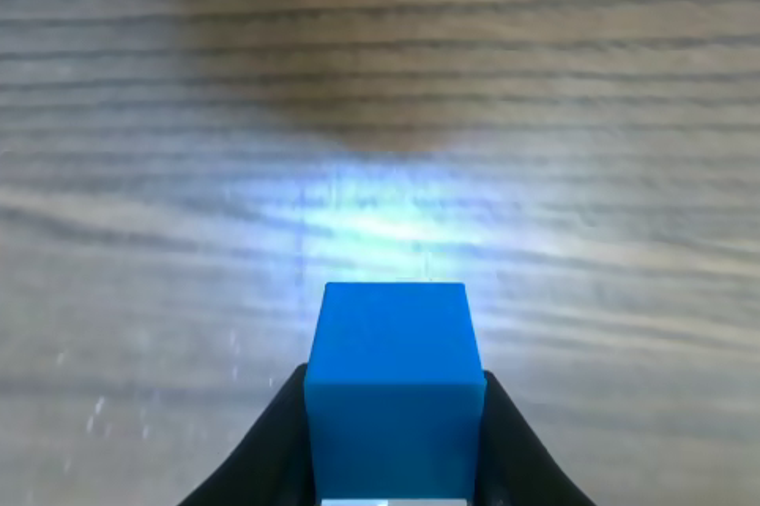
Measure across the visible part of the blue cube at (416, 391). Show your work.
Physical span ≈ 2.6 cm
Edges: (305, 391), (484, 391)
Span in pixels = 484 - 305 = 179 px
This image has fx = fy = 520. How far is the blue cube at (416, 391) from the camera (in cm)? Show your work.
Depth = focal length × physical span / span in pixels = 520 × 2.6 / 179 = 7.6 cm
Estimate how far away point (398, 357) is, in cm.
7.8
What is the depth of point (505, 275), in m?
0.168
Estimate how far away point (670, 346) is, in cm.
18.4
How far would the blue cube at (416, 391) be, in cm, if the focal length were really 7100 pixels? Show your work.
Depth = focal length × physical span / span in pixels = 7100 × 2.6 / 179 = 103.1 cm
